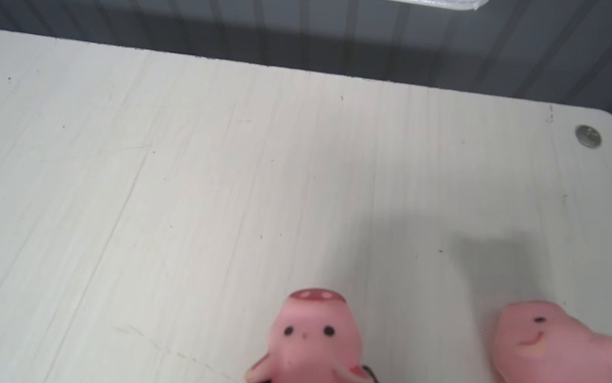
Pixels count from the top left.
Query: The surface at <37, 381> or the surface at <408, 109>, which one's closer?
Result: The surface at <37, 381>
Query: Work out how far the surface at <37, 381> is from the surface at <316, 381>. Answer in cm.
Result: 10.8 centimeters
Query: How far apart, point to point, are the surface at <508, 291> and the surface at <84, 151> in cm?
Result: 20.3 centimeters
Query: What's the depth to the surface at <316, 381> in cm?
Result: 7.7 centimeters
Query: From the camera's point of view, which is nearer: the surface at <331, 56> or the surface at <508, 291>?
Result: The surface at <508, 291>
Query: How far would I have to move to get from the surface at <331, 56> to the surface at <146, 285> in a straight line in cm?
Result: 36.7 centimeters
